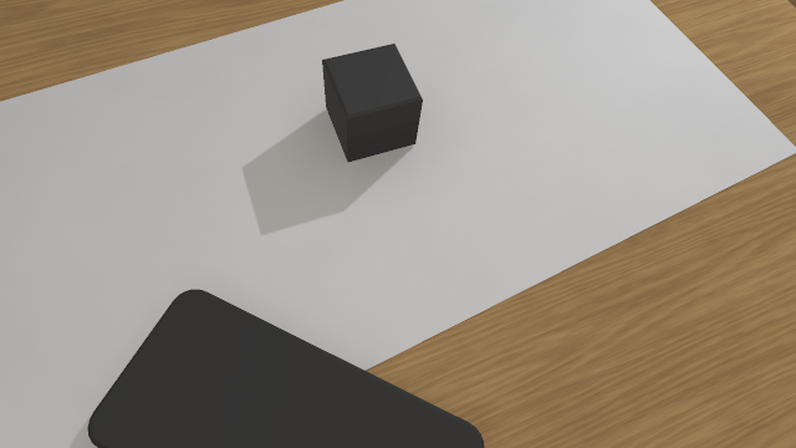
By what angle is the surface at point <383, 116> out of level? around 89°
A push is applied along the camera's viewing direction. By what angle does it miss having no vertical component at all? around 62°
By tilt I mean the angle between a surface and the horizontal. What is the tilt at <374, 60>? around 0°
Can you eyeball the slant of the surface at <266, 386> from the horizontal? around 0°
